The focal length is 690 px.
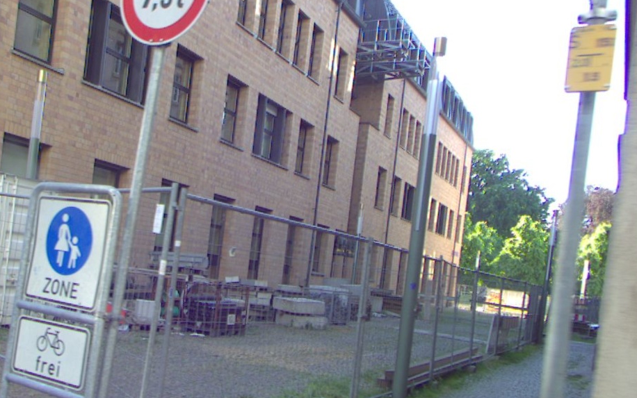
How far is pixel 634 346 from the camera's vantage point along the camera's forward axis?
2.36 metres

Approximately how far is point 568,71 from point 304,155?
27.1 metres

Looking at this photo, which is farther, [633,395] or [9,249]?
[9,249]

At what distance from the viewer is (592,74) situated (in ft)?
7.73

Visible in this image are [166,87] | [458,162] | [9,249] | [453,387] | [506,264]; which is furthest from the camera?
[506,264]

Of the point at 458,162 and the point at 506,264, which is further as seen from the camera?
the point at 506,264

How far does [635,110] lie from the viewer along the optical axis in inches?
108

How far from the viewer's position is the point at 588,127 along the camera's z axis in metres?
2.41

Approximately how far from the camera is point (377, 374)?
1135 cm

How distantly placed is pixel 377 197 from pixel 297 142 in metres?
12.0

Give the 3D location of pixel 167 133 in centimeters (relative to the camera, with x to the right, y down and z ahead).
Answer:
(-431, -183, 1942)

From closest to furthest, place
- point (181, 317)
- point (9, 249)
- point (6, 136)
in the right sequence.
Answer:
point (9, 249), point (181, 317), point (6, 136)

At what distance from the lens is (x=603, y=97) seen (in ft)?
7.82

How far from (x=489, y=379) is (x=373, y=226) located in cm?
2401

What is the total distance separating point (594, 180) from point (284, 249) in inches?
986

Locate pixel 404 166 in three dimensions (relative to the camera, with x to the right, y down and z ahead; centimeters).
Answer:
(476, -172, 4197)

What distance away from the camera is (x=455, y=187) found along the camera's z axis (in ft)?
182

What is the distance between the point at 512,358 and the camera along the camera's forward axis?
18669mm

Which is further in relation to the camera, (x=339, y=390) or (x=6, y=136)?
(x=6, y=136)

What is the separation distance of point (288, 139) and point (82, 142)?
12046 mm

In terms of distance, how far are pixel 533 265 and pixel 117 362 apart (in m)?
77.6

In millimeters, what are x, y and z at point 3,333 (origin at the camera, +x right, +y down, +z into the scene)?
(-4602, 1866, 9321)

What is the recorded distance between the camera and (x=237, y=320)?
536 inches
